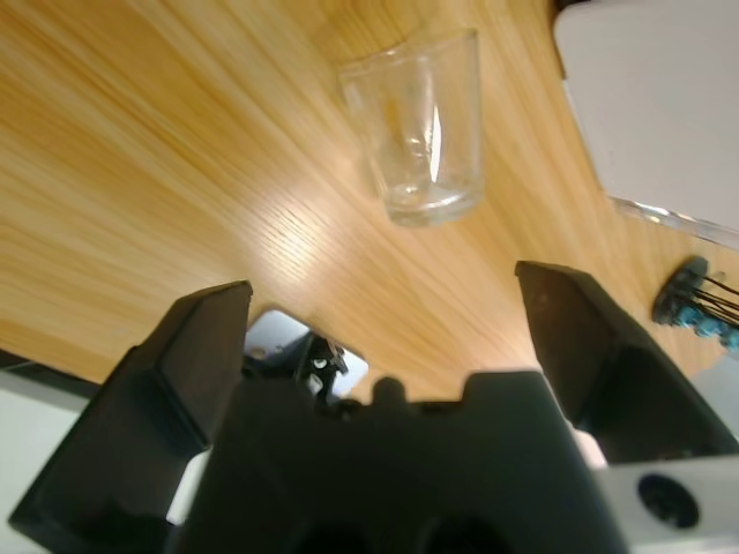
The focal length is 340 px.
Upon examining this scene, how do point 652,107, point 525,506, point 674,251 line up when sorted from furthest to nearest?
1. point 674,251
2. point 652,107
3. point 525,506

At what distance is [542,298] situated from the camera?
0.335 ft

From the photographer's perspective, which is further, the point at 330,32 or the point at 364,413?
the point at 330,32

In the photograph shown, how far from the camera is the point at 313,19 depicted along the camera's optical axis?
7.16 inches

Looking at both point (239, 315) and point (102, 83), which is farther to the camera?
point (102, 83)

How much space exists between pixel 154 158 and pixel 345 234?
0.12 m

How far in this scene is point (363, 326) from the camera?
29.5 centimetres

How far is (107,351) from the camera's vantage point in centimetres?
22.0

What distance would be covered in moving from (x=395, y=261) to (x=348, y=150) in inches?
3.62

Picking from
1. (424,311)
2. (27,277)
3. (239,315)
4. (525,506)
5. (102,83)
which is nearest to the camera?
(525,506)

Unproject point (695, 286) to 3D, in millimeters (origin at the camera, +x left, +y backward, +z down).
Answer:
(-442, -469, -17)

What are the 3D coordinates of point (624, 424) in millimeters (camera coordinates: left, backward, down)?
(-54, -74, 27)

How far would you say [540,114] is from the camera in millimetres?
266

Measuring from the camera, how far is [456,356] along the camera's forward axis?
36.4 cm

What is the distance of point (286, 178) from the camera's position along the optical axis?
0.705 feet

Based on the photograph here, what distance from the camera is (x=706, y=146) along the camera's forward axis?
211 mm

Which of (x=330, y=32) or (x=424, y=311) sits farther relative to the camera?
(x=424, y=311)

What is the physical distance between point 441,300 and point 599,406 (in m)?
0.24

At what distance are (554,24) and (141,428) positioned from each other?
315 mm

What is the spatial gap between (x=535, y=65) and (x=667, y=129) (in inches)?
3.93

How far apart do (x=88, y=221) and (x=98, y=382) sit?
111 millimetres

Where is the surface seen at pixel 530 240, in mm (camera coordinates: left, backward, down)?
(-146, -327, -56)

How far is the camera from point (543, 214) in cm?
31.7
